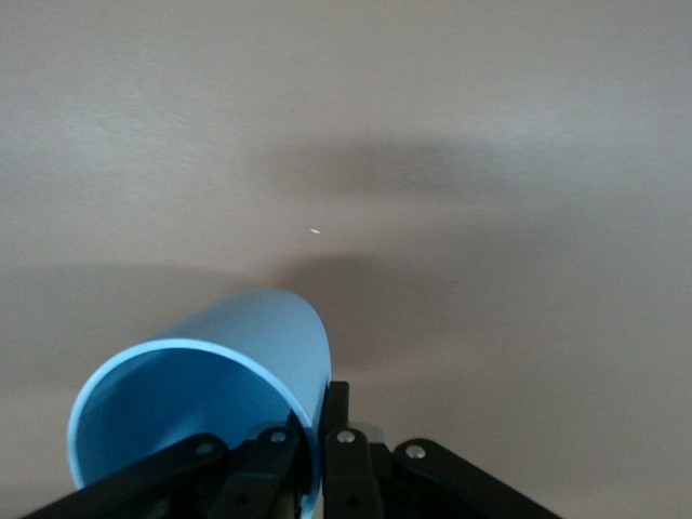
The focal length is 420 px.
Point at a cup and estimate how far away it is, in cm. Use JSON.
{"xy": [205, 400], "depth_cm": 19.3}
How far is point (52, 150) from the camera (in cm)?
22.4
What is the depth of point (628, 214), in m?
0.283
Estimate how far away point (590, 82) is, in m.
0.257
